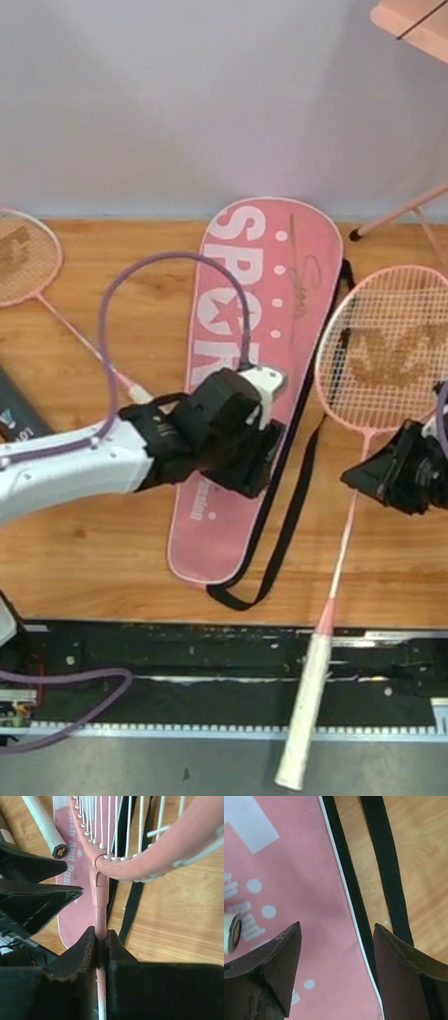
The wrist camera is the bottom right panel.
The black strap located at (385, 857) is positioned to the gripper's right.
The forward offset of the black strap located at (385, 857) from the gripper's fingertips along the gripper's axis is 0.076 m.
